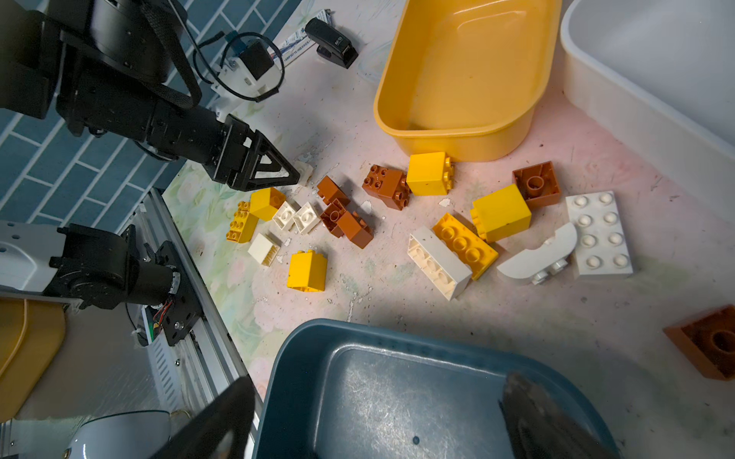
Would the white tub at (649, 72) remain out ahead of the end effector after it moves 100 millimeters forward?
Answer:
yep
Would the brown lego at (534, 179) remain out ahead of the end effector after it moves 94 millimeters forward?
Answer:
yep
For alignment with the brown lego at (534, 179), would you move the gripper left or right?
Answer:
right
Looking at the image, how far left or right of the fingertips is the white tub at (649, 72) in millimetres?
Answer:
right by 253
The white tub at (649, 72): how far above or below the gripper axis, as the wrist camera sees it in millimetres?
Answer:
up by 110
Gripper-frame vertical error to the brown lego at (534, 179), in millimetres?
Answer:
up by 28
